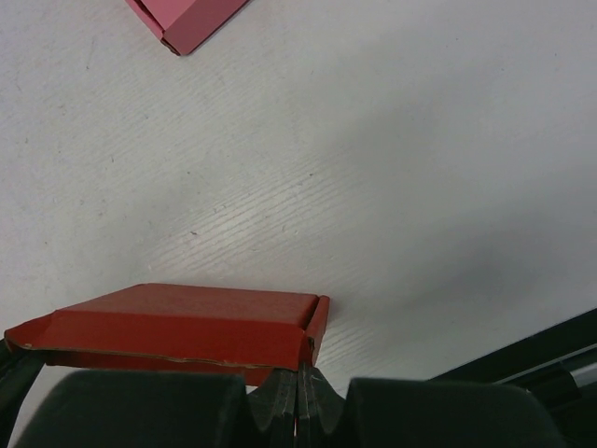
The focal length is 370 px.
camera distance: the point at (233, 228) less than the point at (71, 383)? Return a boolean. false
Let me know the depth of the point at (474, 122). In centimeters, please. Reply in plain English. Roughly 20.8 cm from the viewpoint.
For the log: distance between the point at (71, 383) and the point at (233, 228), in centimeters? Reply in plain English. They're about 19.3 cm apart.
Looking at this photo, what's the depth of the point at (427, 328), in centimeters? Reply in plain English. It's about 21.5 cm away.
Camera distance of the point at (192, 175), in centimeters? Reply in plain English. Depth: 23.3 cm.
